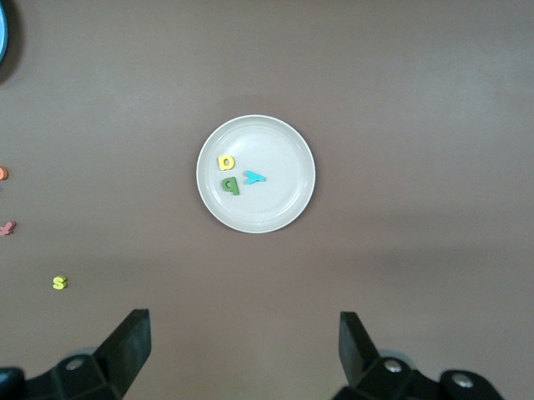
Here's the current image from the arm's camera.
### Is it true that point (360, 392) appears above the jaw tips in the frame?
no

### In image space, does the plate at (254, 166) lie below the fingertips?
no

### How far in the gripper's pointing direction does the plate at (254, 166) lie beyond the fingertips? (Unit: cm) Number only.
40.4

